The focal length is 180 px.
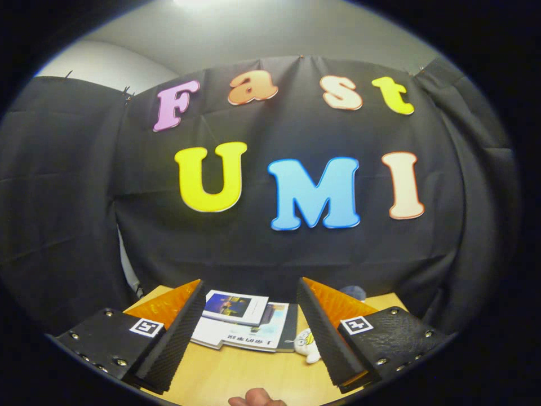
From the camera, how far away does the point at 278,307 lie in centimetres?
56.3

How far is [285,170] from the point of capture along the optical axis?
2.365ft

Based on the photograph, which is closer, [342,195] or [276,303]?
[276,303]

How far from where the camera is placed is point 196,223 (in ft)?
2.59

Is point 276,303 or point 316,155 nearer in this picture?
point 276,303

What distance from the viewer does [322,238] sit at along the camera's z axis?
0.69 metres

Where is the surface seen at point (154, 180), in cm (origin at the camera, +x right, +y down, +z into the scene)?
(-61.5, -14.8, 84.2)

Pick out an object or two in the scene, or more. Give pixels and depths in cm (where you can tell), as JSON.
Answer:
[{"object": "wooden table", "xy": [224, 378]}, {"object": "small white toy", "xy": [305, 345], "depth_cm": 35.5}]

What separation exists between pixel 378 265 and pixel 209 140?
3.230ft

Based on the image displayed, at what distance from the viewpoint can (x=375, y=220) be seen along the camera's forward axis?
653 millimetres

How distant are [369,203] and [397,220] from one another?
0.15m

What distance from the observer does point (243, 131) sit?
0.76m

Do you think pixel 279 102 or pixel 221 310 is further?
pixel 279 102

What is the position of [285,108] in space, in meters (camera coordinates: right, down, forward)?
(0.078, -0.478, 0.719)

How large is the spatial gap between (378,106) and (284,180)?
2.044 feet

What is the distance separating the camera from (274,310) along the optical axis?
543 mm

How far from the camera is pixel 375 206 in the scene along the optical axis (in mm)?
653

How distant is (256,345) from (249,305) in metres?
0.19
